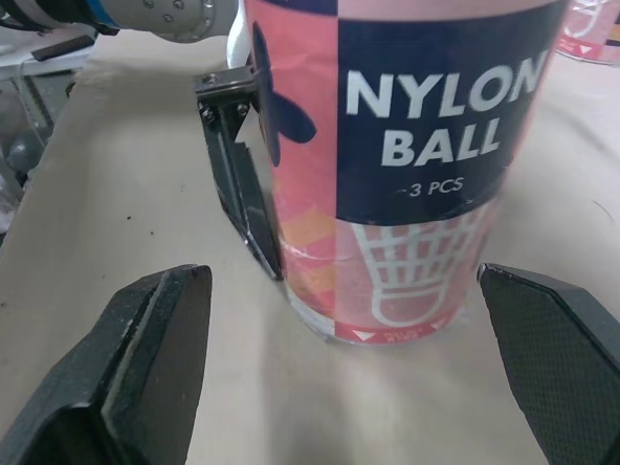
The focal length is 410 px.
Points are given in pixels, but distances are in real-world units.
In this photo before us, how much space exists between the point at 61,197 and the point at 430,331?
165 mm

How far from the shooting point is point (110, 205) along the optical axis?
0.571ft

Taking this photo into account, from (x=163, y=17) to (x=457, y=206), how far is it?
0.210m

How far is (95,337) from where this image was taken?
0.205ft

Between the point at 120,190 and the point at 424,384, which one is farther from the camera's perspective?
the point at 120,190

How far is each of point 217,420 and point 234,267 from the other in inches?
2.10

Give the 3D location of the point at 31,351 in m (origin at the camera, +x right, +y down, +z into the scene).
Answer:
(-0.087, 0.037, 0.125)

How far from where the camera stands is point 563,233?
0.498 feet

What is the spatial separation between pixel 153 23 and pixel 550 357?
0.812 feet

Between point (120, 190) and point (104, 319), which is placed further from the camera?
point (120, 190)

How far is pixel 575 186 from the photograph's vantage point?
0.171 m

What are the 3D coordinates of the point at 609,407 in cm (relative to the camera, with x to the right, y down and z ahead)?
(4.5, 2.6, 6.1)

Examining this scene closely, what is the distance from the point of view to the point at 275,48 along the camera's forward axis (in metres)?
0.073

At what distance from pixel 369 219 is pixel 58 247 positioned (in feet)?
0.430

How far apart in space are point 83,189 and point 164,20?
4.29 inches

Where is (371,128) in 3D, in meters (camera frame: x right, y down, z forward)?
(0.011, -0.019, 0.074)

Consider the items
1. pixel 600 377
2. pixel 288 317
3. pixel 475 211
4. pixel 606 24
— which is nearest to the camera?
pixel 600 377

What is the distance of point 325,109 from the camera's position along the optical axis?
0.074 meters

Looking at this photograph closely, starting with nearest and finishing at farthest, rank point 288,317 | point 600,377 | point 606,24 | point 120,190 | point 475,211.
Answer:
point 600,377 < point 475,211 < point 288,317 < point 120,190 < point 606,24

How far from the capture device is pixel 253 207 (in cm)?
14.9

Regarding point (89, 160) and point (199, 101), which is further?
point (89, 160)

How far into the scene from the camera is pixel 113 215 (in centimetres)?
16.9

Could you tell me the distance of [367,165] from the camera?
0.079 m
